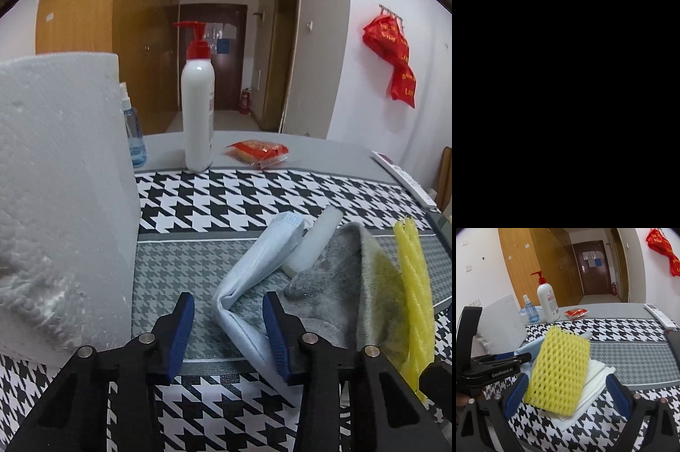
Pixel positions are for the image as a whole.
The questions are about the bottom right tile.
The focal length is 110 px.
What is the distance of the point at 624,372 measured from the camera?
0.159 metres

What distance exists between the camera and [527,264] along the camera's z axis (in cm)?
112.6

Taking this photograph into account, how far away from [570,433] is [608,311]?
0.385m

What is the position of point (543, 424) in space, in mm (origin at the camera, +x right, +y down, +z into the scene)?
(-37, 125, 115)

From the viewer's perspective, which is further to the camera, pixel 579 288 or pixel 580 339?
pixel 579 288

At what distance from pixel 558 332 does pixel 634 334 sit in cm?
20.1

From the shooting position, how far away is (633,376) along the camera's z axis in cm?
14.8

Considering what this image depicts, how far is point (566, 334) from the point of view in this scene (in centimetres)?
14.9

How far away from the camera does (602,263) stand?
2.716 m

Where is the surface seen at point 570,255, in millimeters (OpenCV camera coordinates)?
(79, -2482, 2359)

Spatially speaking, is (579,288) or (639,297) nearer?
(639,297)

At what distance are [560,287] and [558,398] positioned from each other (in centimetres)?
195.6

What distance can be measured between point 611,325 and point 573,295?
244.4 cm

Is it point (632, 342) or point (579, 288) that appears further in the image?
point (579, 288)

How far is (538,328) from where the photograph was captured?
37.8cm

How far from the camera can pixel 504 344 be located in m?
0.242

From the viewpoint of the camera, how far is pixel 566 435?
0.322 feet

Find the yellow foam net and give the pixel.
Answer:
(560,372)
